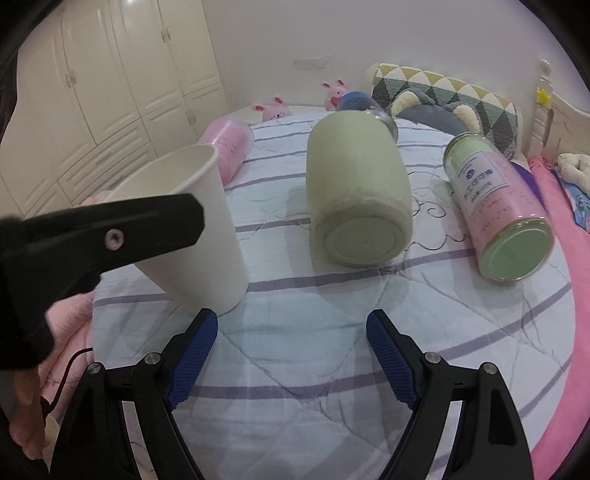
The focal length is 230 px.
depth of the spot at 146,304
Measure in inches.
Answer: 5.7 in
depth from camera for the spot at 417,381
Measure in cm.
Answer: 6.1 cm
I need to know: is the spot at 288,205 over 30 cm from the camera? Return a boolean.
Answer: False
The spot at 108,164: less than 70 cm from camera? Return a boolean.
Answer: False
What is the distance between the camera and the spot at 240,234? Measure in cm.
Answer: 18.0 cm
